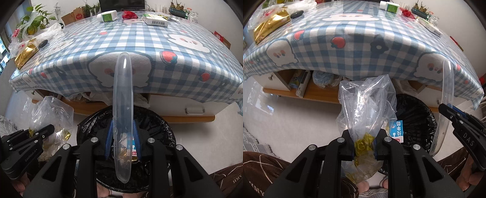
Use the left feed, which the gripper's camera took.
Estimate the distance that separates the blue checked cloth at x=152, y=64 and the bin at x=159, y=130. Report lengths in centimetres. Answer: 22.8 centimetres
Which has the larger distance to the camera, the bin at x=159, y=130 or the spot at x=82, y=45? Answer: My answer is the bin at x=159, y=130.
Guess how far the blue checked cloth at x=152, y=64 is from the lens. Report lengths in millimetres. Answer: Approximately 121 millimetres.
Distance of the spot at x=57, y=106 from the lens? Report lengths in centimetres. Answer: 14.0 centimetres, roughly.
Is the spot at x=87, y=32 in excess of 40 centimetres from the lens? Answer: No
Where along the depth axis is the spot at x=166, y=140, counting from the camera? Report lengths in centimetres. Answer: The spot at x=166, y=140 sits about 23.9 centimetres away.
